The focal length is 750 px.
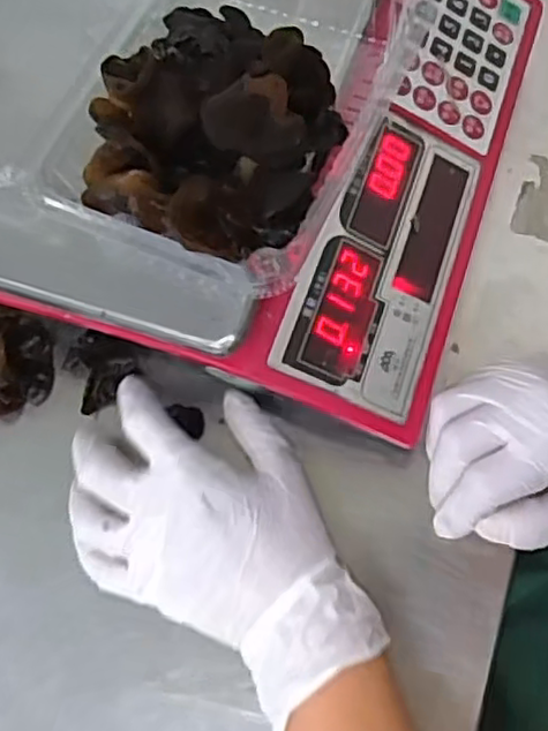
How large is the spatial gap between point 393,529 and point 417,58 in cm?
26.0

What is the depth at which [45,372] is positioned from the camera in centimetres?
44.6

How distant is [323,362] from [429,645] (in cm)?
14.6

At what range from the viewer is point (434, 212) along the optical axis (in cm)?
39.7

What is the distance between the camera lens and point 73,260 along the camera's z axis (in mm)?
352

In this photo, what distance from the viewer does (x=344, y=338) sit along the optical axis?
1.216 feet

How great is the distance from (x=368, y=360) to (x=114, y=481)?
134mm

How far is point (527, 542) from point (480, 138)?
221 mm

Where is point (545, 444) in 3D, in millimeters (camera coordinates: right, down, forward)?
(123, 34, 334)

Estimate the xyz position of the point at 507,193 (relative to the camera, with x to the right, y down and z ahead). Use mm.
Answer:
(148, -111, 452)

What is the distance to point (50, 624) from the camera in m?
0.408

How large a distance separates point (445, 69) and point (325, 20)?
8.6 cm

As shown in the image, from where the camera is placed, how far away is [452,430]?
0.357 metres

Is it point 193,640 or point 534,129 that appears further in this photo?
point 534,129

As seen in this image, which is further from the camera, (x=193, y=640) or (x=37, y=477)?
(x=37, y=477)

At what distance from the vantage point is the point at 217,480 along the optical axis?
1.195 ft

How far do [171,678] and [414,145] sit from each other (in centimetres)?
29.9

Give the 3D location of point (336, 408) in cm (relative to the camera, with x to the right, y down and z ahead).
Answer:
(3.1, 1.8, 36.2)

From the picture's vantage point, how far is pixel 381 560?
38.8 cm

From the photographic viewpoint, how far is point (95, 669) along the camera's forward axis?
0.397 metres
